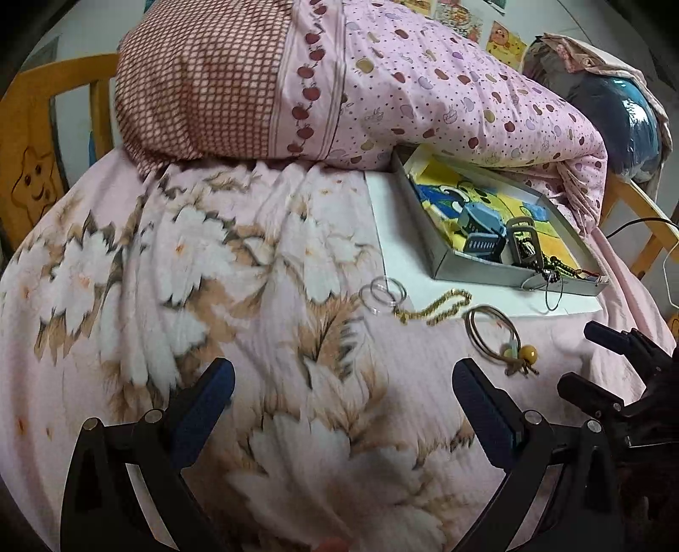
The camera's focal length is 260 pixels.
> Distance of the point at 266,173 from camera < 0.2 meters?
no
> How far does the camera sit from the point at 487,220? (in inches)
9.6 inches
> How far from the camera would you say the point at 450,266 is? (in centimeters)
21.0 centimeters
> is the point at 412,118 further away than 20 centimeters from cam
yes
